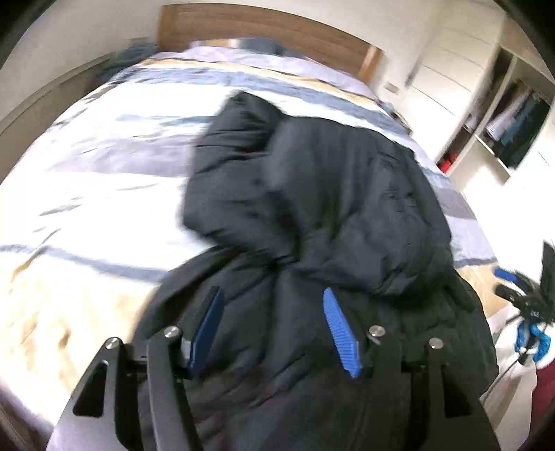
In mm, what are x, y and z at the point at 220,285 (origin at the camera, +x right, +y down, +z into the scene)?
(-52, 54, 184)

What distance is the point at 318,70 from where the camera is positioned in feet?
3.892

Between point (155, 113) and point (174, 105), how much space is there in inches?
2.86

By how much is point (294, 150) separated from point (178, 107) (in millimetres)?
479

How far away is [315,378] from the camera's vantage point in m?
0.147

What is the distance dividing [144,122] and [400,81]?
7.478 ft

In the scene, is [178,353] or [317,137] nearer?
[178,353]

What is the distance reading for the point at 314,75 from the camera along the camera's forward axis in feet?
3.835

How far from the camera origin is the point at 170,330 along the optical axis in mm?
69

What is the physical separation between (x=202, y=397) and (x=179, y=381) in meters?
0.118

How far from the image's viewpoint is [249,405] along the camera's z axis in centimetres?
12.6

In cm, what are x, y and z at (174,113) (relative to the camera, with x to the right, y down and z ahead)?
(-27.3, -30.4, 46.9)

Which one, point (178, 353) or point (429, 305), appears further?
point (429, 305)

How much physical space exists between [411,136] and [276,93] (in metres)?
1.601

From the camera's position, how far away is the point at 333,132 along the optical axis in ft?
0.772

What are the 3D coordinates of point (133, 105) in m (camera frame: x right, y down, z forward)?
(-0.427, -0.367, 0.463)

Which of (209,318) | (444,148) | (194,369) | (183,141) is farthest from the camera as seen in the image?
(444,148)

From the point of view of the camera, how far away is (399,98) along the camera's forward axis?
5.551 feet

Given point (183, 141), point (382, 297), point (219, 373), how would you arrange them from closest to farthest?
point (219, 373) < point (382, 297) < point (183, 141)

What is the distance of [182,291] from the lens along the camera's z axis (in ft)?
0.558

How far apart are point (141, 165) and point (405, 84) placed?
2.402m

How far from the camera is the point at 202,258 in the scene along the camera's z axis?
20.3 centimetres

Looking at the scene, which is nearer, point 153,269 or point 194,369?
point 194,369
